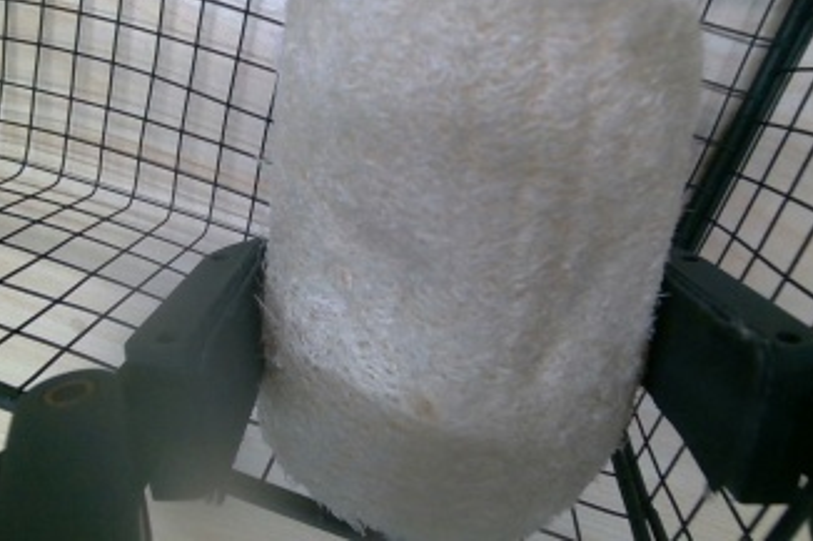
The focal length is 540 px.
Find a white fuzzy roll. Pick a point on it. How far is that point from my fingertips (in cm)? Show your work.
Where the fingertips would meet: at (441, 273), depth ≈ 11.2 cm
White fuzzy roll: at (490, 93), depth ≈ 5.9 cm
Forward = object depth - fingertip depth = 5.9 - 11.2 = -5.3 cm
Right of the fingertips ≈ 0.1 cm
Down from the fingertips ≈ -2.3 cm
Distance = √(forward² + right² + down²) = √((-5.3)² + 0.1² + (-2.3)²) = 5.8 cm
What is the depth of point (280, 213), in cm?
7.6
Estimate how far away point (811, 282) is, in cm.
14.7
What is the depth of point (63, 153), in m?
0.18
